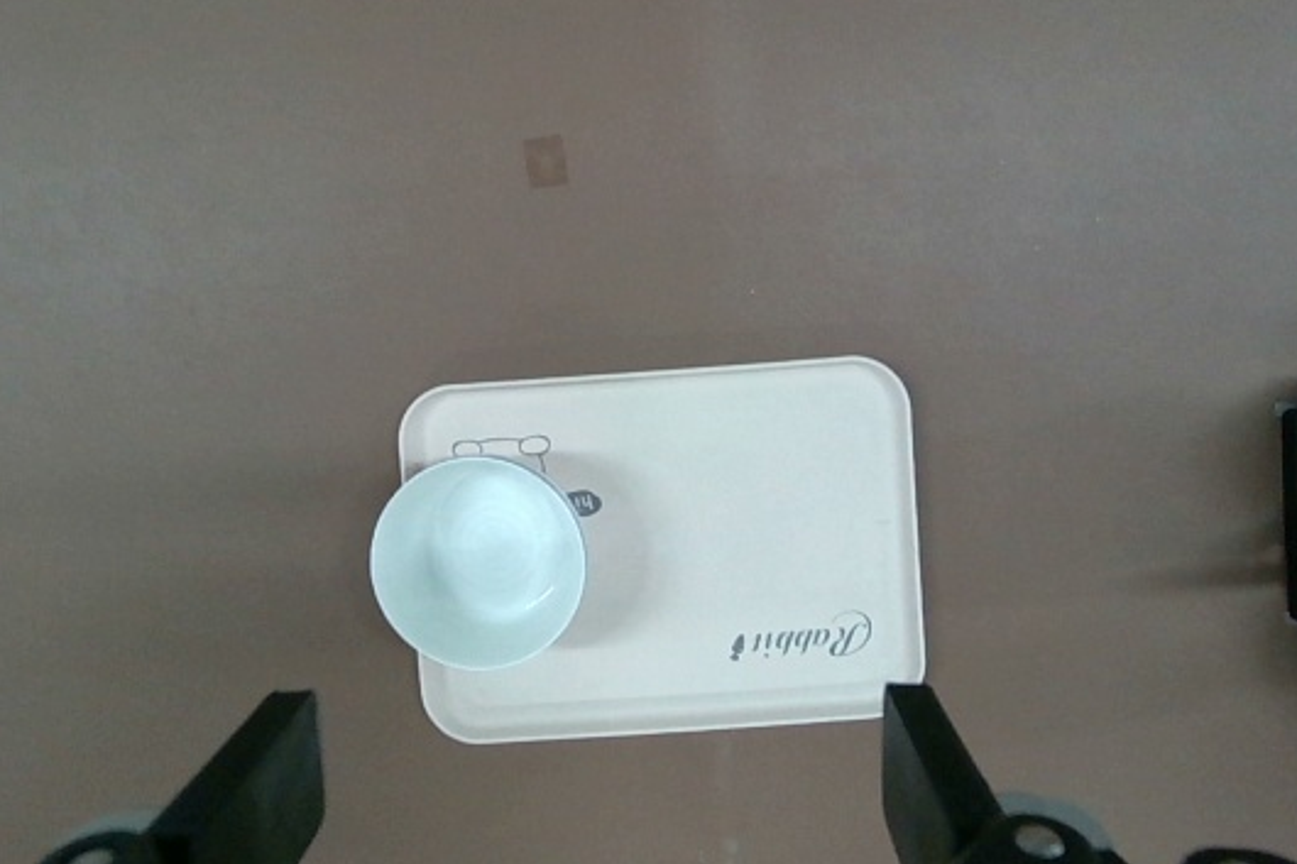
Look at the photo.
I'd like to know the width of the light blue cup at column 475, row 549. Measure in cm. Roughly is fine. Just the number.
12
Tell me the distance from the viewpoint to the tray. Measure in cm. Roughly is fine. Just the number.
57
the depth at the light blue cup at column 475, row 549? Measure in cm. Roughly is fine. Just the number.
56
